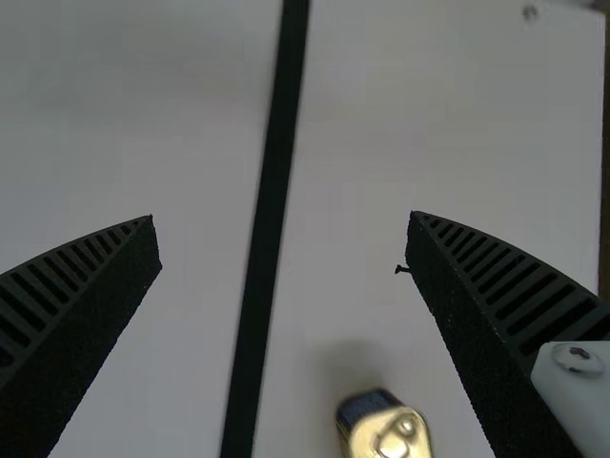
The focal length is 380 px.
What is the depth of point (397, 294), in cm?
30.4
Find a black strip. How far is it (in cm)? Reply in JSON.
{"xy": [251, 347], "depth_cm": 28.0}
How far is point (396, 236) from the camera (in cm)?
30.8
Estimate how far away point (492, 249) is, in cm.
9.1
